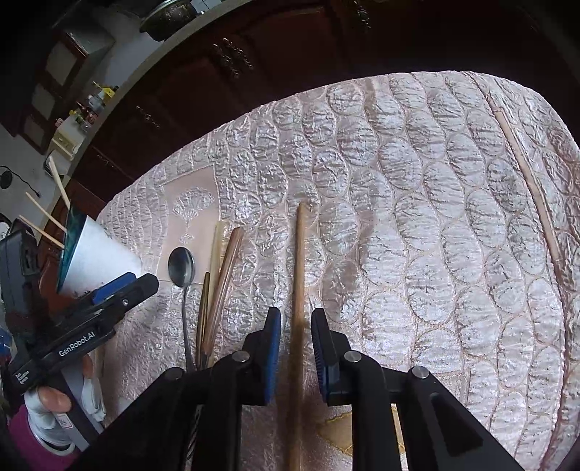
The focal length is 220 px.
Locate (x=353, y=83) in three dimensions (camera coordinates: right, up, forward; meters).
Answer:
(0.054, 0.158, 0.154)

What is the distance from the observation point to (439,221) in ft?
0.421

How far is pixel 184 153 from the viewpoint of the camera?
23.3 centimetres

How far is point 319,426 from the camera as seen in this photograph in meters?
0.105

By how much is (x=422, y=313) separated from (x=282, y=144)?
6.89 inches

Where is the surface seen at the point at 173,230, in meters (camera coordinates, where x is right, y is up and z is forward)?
(-0.150, 0.031, 0.248)

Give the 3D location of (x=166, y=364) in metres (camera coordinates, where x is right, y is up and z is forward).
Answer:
(-0.125, -0.107, 0.175)

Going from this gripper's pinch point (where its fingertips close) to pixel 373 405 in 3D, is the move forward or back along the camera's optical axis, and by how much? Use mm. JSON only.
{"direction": "back", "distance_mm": 77}

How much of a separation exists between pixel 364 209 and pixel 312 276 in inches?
2.42

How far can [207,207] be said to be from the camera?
229 mm

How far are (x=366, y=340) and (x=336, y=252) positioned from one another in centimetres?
6.3

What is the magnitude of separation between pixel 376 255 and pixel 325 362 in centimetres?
8.5

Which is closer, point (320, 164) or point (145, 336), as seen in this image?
point (320, 164)

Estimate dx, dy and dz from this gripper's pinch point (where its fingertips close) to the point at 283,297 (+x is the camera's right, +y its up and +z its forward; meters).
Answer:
(-0.008, 0.007, 0.027)

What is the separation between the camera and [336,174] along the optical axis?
0.552 ft

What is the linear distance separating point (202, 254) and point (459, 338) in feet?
0.738

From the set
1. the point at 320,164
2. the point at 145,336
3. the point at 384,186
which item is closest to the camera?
the point at 384,186

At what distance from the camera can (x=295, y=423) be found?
112 millimetres

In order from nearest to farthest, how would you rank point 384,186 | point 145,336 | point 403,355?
point 403,355
point 384,186
point 145,336

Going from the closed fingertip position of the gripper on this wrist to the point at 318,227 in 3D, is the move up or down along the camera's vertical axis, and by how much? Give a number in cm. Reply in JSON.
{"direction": "up", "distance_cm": 5.8}

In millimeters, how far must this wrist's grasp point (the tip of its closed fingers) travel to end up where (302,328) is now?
16

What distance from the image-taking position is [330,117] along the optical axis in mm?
163

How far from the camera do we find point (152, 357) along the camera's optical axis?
187 mm

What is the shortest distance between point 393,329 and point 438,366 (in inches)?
1.44

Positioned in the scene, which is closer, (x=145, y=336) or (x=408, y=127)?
(x=408, y=127)

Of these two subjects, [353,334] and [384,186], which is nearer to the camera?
[353,334]

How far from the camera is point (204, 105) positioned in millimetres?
629
